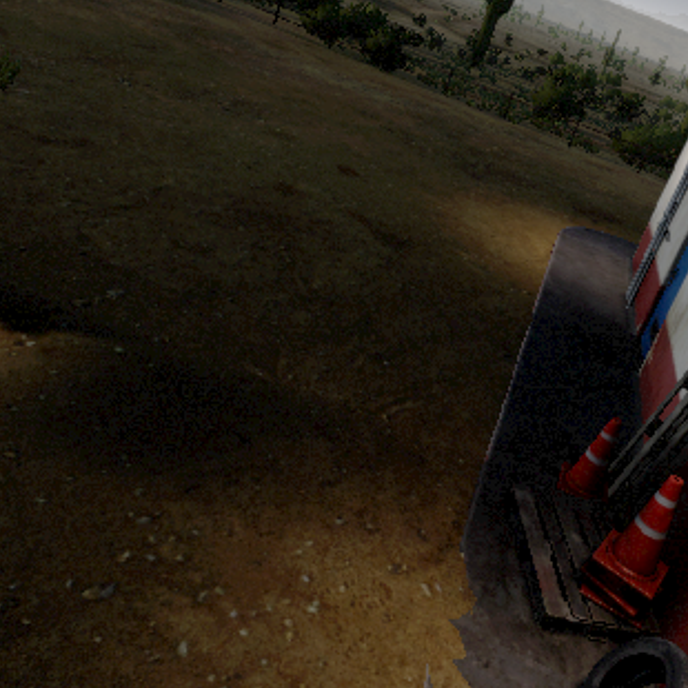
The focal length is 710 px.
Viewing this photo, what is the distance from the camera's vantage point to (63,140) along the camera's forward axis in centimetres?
949

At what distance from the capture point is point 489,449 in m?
6.07

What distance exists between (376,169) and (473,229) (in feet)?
7.88

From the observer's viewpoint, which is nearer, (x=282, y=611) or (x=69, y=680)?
(x=69, y=680)

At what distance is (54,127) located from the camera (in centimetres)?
981

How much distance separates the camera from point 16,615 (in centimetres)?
386

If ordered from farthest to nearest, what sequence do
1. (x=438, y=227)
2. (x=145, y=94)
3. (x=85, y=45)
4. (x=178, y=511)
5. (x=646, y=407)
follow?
(x=85, y=45), (x=145, y=94), (x=438, y=227), (x=646, y=407), (x=178, y=511)

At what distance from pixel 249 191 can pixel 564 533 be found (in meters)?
6.56

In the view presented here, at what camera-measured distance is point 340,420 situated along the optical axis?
5778 millimetres

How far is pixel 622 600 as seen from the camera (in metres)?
4.51

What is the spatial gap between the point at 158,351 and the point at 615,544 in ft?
12.3

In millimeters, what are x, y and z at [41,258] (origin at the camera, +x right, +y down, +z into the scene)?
(-2686, -821, 6756)

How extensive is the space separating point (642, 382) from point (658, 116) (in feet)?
209

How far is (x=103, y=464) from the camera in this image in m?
4.85

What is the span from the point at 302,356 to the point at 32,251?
265cm

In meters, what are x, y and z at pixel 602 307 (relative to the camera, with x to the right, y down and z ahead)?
(3.69, -0.54, 9.70)

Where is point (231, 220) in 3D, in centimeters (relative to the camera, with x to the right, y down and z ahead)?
(-132, -154, 875)

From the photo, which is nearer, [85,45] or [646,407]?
[646,407]

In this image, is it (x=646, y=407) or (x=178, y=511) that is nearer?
(x=178, y=511)

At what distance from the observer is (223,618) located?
160 inches

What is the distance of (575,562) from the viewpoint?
490 centimetres

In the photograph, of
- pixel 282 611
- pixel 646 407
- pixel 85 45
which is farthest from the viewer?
pixel 85 45

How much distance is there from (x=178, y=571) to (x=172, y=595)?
17cm
